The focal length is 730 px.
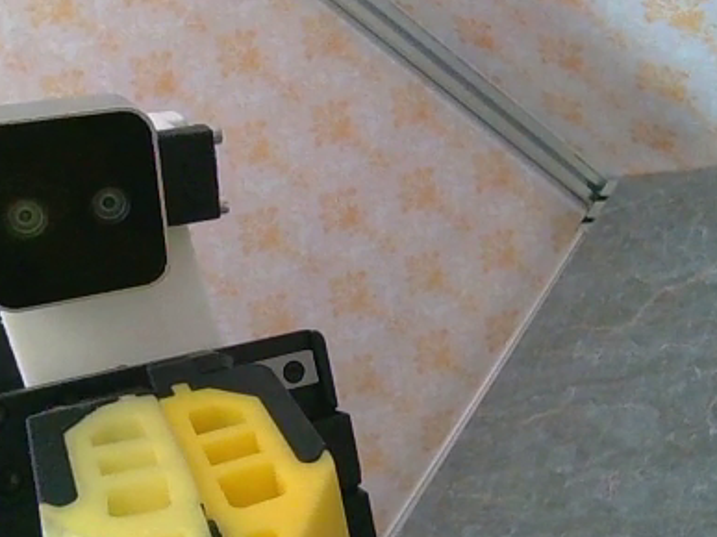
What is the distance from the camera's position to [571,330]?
0.716 metres

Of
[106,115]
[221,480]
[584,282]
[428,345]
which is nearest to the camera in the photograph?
[221,480]

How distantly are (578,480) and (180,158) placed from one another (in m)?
0.508

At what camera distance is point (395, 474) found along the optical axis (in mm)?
847

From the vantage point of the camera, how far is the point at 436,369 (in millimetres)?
856

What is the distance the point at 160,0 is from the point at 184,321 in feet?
2.159

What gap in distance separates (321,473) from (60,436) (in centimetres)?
5.0

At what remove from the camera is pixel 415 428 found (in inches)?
33.56

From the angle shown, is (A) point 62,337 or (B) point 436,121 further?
(B) point 436,121

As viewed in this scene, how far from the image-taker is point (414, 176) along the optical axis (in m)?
0.835

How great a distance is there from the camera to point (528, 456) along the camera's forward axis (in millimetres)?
651

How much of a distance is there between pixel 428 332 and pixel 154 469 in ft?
2.438

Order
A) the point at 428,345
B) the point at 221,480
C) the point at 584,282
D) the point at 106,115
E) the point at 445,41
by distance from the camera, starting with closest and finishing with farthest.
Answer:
1. the point at 221,480
2. the point at 106,115
3. the point at 584,282
4. the point at 445,41
5. the point at 428,345

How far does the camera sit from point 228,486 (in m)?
0.120

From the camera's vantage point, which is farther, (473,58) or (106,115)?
(473,58)

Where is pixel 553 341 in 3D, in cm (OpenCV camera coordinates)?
(18.8, 7.2, 72.8)

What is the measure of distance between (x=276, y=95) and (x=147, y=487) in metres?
0.706

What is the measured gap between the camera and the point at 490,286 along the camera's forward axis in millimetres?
871

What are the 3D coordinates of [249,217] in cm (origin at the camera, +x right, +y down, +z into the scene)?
(-11.9, -5.5, 78.0)

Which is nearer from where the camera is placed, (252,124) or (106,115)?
(106,115)

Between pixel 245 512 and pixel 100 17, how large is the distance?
72.1 centimetres

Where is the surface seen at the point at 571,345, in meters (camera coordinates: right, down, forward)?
(0.198, 0.073, 0.704)

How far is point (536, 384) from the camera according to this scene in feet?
2.328
